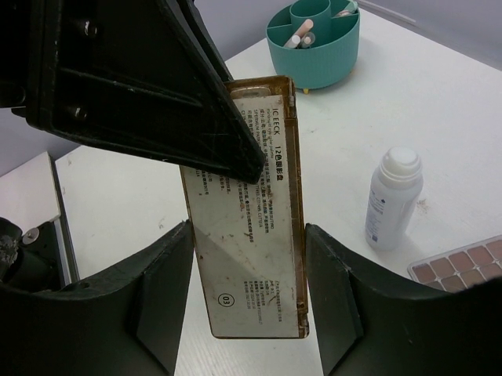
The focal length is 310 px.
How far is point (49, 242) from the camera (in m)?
0.48
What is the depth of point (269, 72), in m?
0.60
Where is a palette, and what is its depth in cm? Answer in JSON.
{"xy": [453, 270], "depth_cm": 32.8}
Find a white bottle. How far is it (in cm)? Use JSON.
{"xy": [396, 179], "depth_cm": 25.5}
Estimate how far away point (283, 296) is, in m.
0.14
